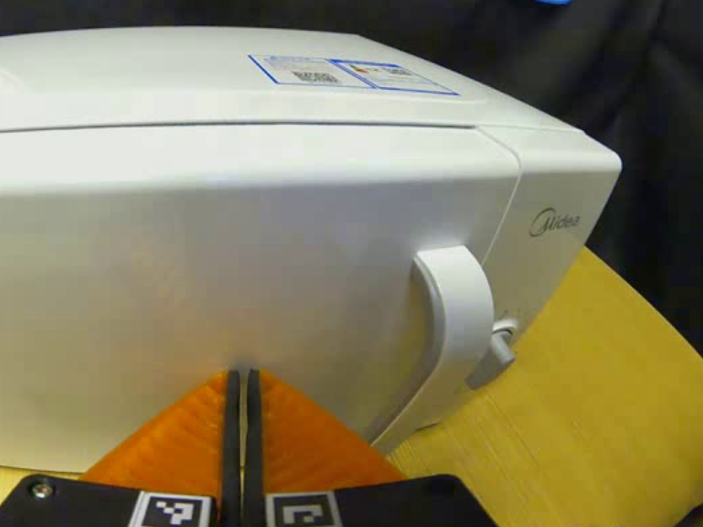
Along the viewing direction, how far away is the microwave near (132, 246)? approx. 92 mm
Does the gap between the lens and the spot at pixel (36, 460) exceed 70 mm? True or false? true
the depth at the spot at pixel (539, 331)? approx. 423 mm
Tell me if the spot at pixel (544, 90) is farther away than the spot at pixel (302, 295). True or false? true
